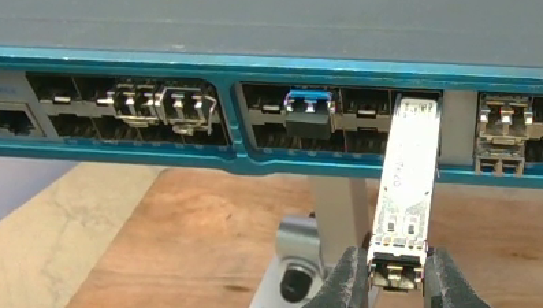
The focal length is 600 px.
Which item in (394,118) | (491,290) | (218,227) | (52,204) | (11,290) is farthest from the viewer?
(52,204)

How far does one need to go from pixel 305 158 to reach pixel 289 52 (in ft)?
0.12

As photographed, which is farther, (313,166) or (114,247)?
(114,247)

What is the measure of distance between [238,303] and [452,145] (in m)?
0.35

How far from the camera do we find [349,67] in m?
0.16

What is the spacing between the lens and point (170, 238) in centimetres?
57.4

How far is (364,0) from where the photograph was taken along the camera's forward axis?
0.610ft

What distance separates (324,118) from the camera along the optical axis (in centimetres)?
16.3

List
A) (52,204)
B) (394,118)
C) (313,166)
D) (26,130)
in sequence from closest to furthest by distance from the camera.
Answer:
(394,118)
(313,166)
(26,130)
(52,204)

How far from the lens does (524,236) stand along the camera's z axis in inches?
17.64

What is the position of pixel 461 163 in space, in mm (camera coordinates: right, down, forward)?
(58, 3, 175)

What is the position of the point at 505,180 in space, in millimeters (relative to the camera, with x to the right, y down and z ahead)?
(70, 8, 171)

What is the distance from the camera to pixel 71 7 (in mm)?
205

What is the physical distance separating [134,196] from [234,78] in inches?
19.76

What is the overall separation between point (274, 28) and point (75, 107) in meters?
0.07

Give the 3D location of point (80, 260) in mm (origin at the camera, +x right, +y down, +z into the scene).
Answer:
(-176, 102, 606)

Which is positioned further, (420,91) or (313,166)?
(313,166)

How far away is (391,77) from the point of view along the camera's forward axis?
16.0cm

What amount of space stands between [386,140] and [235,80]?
0.05 meters

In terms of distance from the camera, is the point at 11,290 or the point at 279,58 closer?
the point at 279,58

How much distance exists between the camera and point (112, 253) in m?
0.58

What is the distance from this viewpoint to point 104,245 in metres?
0.61

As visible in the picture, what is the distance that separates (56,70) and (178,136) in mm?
38
